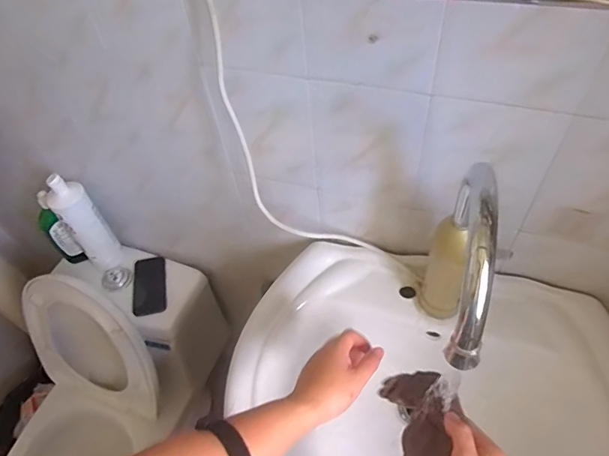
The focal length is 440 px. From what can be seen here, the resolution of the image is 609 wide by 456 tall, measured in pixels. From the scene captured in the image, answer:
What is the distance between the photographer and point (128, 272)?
1022 mm

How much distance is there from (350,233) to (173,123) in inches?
13.46

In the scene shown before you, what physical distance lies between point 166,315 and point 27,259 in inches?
17.60

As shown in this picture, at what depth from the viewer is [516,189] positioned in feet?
1.868

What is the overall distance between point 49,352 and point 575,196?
109.1cm

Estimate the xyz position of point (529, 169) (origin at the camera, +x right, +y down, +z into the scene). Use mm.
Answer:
(275, -71, 542)

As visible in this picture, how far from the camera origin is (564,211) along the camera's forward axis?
0.575 metres

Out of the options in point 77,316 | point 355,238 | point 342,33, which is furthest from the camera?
point 77,316

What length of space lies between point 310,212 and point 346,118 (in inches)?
8.52

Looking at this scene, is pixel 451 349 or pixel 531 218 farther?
pixel 531 218

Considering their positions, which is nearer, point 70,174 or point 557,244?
point 557,244

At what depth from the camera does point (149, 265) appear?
1029 millimetres

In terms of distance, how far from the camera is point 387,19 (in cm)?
46.6

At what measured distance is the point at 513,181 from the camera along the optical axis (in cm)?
56.2

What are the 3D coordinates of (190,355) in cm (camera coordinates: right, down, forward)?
(-28.7, 32.3, 112.3)

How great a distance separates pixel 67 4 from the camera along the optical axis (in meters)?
0.614

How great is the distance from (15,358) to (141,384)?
55.3 centimetres

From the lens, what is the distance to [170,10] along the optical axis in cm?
53.9

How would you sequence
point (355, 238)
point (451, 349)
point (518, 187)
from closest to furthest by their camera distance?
point (451, 349) < point (518, 187) < point (355, 238)

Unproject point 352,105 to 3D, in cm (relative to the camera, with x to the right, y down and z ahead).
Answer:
(6.1, -15.6, 56.6)

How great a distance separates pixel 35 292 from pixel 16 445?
1.468 feet

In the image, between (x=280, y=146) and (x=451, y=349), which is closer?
(x=451, y=349)

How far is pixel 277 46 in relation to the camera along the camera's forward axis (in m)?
0.534
